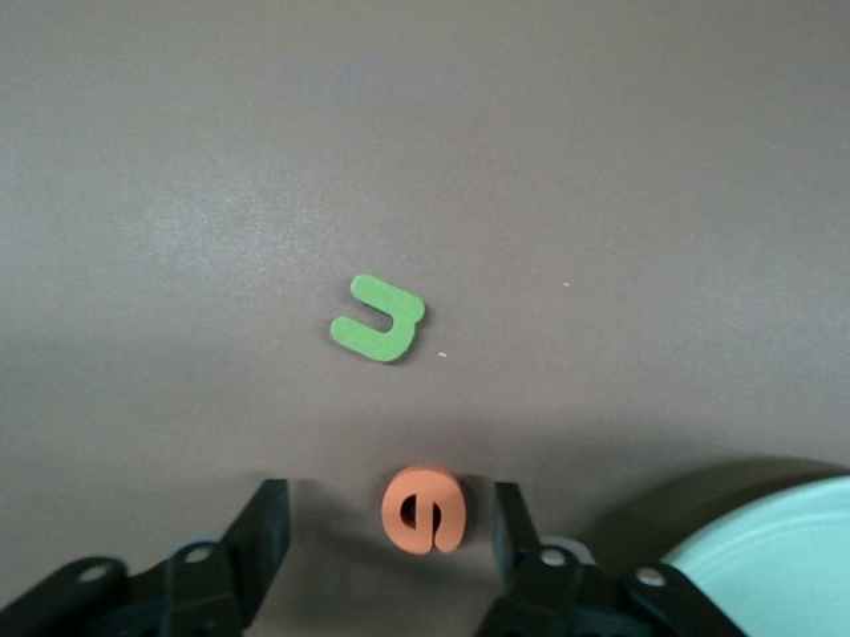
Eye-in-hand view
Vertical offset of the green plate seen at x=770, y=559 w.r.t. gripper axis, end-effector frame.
0.4in down.

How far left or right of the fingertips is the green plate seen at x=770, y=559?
4.4in right.

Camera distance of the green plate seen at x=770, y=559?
About 5.9in.

